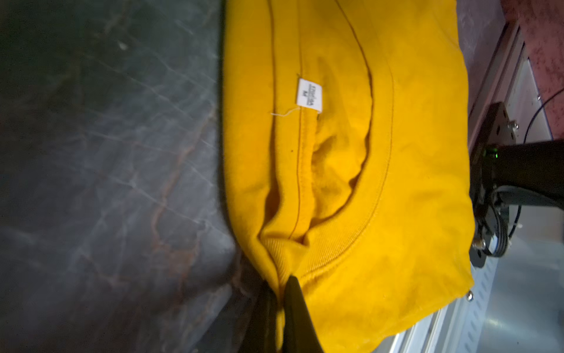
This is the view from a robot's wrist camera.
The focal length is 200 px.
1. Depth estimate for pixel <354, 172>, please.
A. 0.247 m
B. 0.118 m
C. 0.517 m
B. 0.118 m
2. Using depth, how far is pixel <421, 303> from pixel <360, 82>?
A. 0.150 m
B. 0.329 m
A. 0.150 m
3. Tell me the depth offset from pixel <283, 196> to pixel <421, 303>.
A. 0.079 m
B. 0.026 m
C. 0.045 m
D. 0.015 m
C. 0.045 m
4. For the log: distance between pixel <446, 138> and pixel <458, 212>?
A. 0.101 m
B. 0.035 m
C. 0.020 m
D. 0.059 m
D. 0.059 m
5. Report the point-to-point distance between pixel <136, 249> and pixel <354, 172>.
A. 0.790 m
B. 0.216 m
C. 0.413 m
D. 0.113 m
D. 0.113 m
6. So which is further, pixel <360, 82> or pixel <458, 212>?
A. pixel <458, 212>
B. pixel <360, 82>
A. pixel <458, 212>
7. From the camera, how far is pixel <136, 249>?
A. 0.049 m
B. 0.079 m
B. 0.079 m
